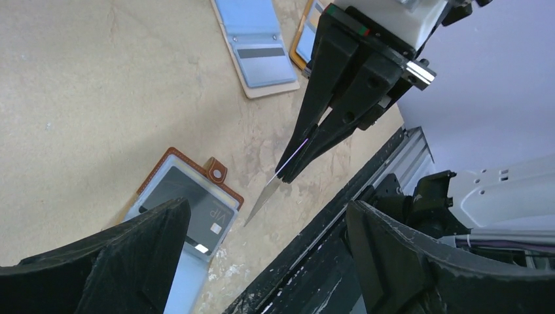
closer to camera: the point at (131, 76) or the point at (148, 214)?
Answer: point at (148, 214)
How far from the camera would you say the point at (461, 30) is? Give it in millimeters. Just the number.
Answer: 541
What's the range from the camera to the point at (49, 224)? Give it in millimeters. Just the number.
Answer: 220
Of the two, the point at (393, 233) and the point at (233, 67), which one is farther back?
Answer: point at (233, 67)
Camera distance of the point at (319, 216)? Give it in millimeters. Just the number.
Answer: 417
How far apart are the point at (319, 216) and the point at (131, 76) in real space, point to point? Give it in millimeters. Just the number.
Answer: 298
